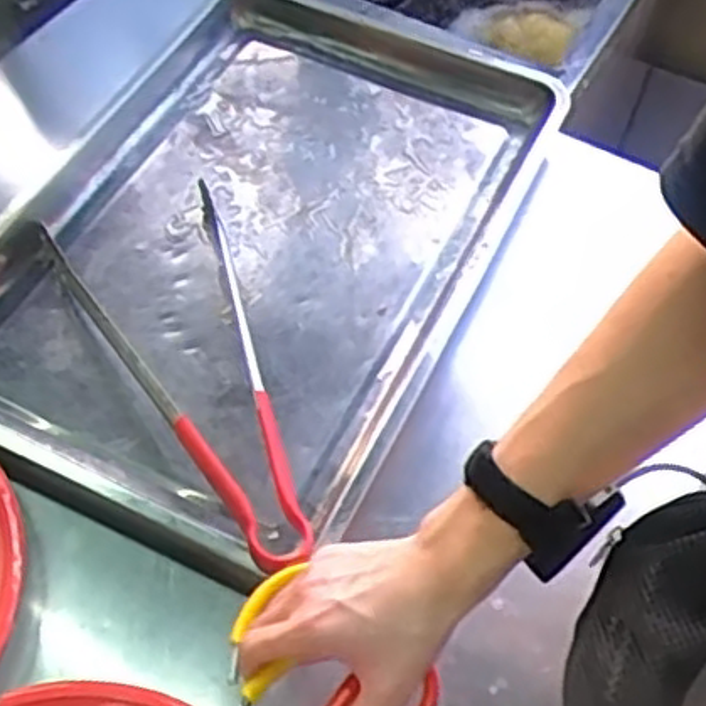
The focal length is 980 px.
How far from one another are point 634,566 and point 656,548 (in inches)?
0.59

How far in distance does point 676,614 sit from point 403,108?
25.62 inches

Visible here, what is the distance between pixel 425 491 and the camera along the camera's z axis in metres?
0.739

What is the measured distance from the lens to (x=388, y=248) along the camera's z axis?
2.906ft

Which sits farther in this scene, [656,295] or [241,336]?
[241,336]

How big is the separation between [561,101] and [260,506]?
0.508 meters

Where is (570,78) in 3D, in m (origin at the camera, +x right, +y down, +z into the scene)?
(0.227, -0.287, 1.041)

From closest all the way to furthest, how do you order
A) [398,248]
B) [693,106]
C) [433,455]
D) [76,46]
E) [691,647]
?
[691,647] < [433,455] < [398,248] < [76,46] < [693,106]

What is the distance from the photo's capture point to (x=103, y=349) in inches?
30.93

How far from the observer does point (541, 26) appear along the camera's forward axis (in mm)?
1150

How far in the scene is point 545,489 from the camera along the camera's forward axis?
0.513 m

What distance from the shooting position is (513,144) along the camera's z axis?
959mm

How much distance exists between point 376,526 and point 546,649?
0.488ft

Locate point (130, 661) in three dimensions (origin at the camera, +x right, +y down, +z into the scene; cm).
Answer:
(-15.5, 21.4, 66.6)

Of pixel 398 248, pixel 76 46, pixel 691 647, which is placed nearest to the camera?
pixel 691 647

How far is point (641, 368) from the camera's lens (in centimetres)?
47.9

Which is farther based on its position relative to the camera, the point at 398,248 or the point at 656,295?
the point at 398,248

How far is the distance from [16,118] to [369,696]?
2.485ft

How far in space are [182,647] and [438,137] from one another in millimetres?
551

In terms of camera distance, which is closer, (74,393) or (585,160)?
(74,393)

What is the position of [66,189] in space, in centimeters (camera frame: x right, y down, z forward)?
(-25.5, -14.6, 86.6)

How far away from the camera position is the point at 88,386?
772mm

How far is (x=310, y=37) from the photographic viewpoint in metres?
1.037
